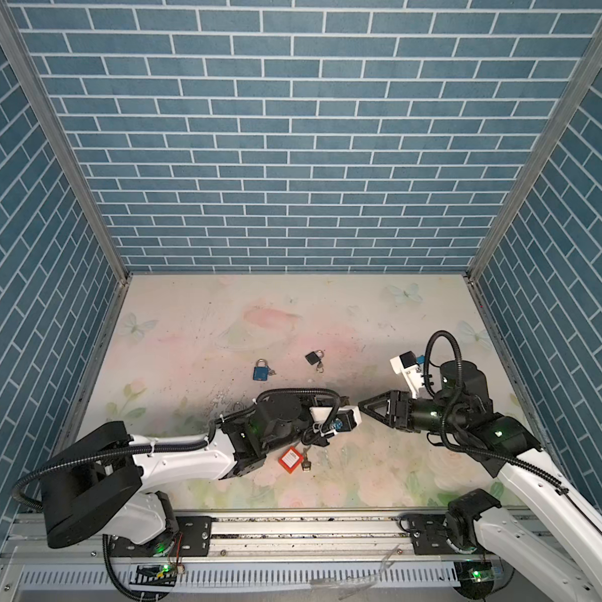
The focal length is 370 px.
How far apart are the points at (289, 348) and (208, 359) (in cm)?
22.7
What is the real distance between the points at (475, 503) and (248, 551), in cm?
44.7
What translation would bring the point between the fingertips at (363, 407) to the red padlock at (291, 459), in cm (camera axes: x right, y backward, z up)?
-14.4, -10.0, -14.7
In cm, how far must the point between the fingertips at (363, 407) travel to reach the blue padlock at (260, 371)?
33.4
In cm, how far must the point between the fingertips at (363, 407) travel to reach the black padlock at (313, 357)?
29.8
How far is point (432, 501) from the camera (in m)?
0.802
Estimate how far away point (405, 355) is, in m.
0.719
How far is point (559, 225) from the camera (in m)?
0.895
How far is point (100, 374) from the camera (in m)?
1.001
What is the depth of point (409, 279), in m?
1.237
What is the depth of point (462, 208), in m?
1.085
